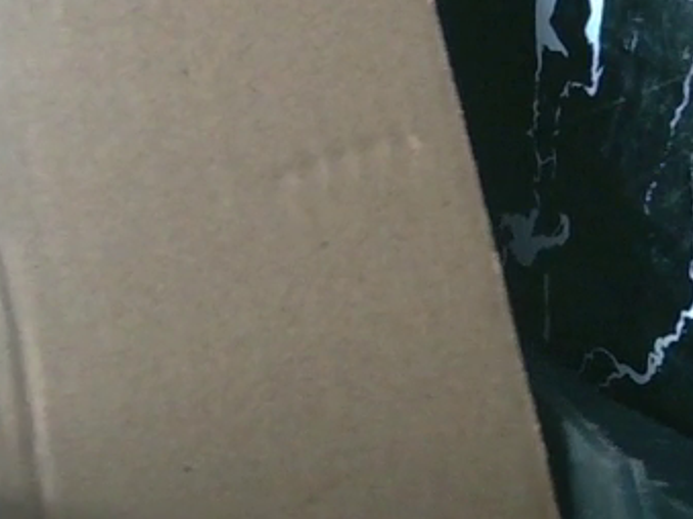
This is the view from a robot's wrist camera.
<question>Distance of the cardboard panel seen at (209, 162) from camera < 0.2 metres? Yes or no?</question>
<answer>yes</answer>
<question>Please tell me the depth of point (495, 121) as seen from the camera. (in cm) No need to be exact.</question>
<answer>about 15 centimetres</answer>
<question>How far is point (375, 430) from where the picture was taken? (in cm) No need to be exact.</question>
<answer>about 9 centimetres</answer>
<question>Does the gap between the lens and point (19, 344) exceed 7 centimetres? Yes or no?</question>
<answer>yes</answer>
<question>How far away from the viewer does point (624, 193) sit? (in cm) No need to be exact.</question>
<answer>about 12 centimetres</answer>
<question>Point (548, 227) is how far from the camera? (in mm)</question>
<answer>about 140 millimetres</answer>
